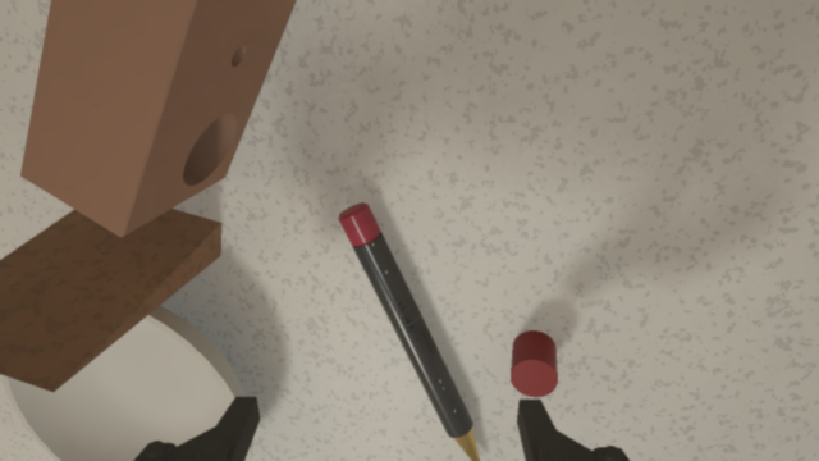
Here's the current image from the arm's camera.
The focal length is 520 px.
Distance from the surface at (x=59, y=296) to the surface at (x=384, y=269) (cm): 9.9 cm
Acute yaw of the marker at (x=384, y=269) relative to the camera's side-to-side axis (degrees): 66°
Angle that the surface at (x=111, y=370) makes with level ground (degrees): 1°
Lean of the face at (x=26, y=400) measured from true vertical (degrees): 23°
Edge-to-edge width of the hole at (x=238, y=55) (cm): 0.7 cm
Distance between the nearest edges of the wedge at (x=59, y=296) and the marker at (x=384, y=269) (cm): 5.0 cm
